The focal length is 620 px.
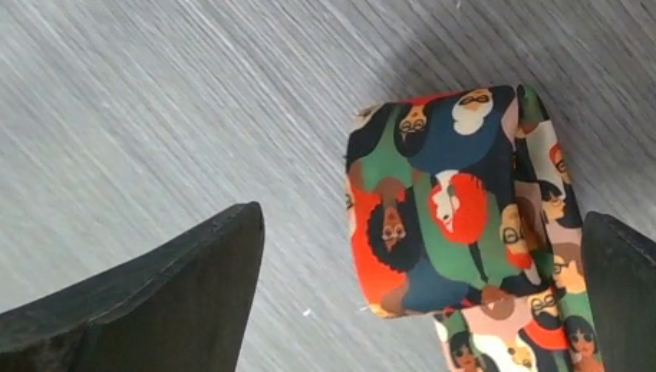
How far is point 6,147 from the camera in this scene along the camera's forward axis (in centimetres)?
27.3

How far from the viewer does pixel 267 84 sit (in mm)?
215

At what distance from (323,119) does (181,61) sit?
0.056 metres

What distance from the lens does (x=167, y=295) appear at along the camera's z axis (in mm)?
104

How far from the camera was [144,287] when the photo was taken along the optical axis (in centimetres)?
10.0

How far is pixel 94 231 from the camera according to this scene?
271 millimetres

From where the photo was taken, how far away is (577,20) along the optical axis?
16.7 cm

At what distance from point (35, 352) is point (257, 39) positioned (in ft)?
0.503

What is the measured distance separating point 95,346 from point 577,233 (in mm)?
137

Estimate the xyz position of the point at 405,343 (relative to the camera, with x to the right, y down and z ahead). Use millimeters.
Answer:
(29, 58, 231)

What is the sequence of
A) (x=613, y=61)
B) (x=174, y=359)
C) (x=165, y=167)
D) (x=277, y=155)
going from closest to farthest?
(x=174, y=359)
(x=613, y=61)
(x=277, y=155)
(x=165, y=167)

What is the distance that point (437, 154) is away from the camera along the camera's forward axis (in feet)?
0.514

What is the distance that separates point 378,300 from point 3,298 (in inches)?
8.19

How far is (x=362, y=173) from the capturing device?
171 millimetres

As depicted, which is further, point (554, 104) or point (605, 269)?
point (554, 104)

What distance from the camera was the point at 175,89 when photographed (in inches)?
9.07

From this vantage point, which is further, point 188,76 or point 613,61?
point 188,76

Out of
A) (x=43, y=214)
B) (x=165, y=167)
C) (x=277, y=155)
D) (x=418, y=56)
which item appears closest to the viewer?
(x=418, y=56)

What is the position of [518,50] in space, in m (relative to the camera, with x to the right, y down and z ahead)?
(0.057, -0.040, 0.177)

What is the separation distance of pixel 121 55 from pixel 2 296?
0.140 meters

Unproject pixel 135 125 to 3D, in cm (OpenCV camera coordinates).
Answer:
(-7.0, -2.3, 24.3)

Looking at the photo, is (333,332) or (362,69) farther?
(333,332)
